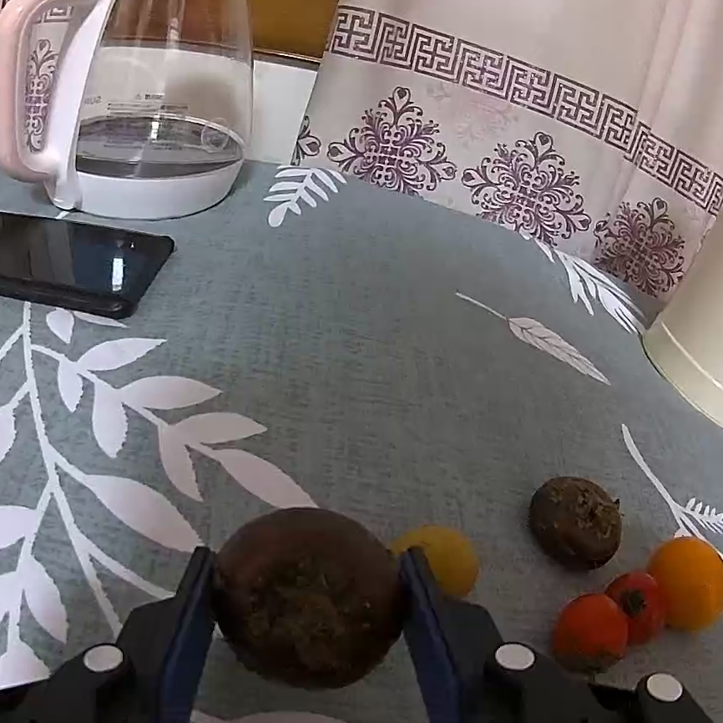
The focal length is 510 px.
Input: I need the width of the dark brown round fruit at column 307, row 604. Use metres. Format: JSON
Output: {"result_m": 0.040}
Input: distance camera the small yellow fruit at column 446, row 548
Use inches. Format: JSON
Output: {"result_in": 5.9}
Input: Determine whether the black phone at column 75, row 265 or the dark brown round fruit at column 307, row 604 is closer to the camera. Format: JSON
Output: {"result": "dark brown round fruit"}
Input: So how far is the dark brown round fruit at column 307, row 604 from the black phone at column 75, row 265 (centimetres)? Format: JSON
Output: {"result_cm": 21.0}
